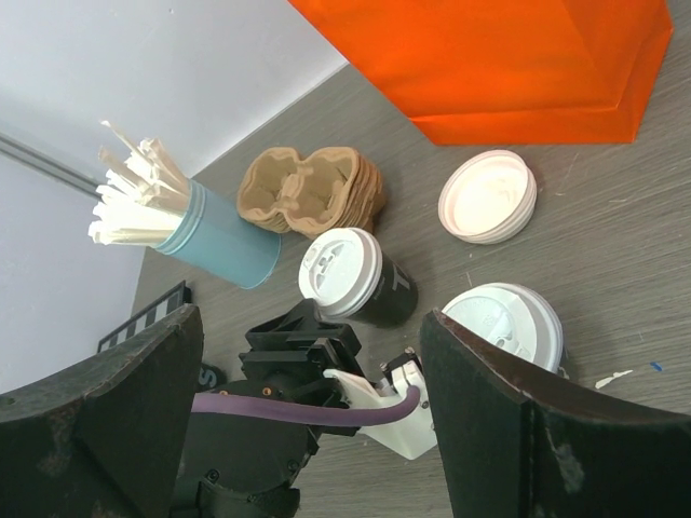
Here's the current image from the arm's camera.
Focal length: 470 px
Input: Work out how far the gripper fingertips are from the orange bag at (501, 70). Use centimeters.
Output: approx. 32.0 cm
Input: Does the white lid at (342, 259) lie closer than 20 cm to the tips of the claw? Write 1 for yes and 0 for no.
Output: 0
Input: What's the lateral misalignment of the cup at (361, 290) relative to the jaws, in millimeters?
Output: 40 mm right
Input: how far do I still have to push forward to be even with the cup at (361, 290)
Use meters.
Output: approx. 0.162 m
